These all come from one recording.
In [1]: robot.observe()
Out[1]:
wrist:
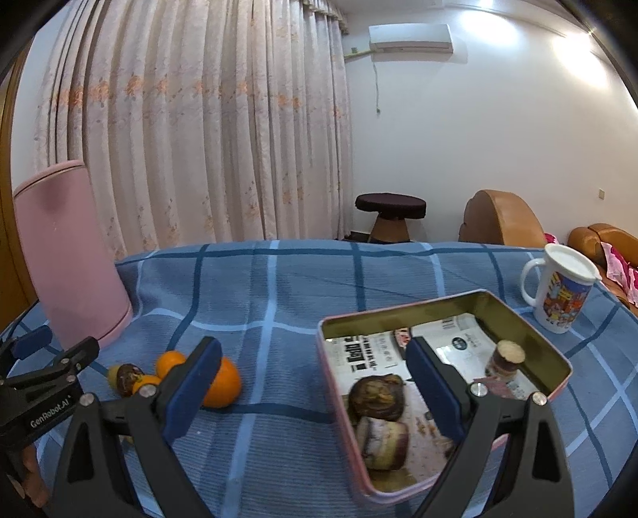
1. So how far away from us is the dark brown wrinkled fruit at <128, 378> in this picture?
Maybe 147 mm.
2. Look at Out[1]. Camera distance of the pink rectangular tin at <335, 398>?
136 mm.
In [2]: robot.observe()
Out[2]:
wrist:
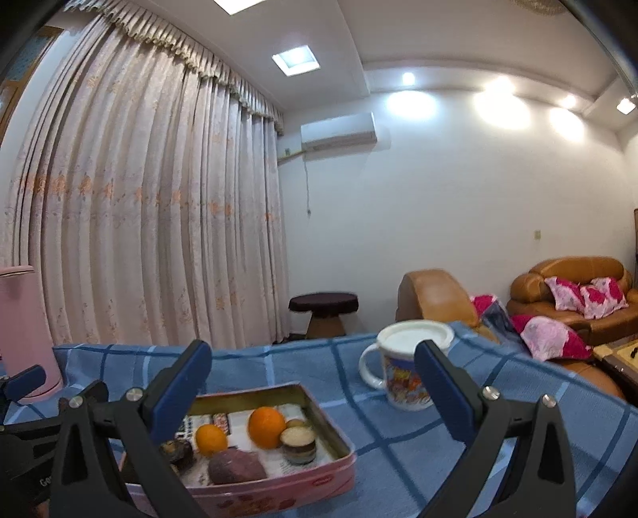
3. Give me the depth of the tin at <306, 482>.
The tin at <306, 482> sits about 133 mm away.
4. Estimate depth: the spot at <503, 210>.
Depth: 1885 mm.
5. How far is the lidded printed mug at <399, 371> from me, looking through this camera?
Looks like 257 mm.
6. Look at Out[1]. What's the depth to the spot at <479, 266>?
The spot at <479, 266> sits about 281 mm away.
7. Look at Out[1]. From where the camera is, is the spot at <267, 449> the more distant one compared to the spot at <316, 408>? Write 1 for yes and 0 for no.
0
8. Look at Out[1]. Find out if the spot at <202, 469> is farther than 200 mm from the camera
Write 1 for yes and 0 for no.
0
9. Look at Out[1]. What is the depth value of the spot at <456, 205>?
Close to 2023 mm.
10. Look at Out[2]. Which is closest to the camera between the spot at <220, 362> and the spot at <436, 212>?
Closer: the spot at <220, 362>
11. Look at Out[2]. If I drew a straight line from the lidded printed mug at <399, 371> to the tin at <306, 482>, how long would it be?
I'd say 169 mm.
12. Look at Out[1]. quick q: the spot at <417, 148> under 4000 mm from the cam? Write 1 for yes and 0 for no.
1
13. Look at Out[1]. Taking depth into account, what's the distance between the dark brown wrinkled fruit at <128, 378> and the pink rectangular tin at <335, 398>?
Approximately 167 mm.
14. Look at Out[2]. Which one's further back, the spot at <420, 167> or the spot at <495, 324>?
the spot at <420, 167>
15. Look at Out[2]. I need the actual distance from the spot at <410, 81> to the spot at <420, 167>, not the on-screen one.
approx 1059 mm
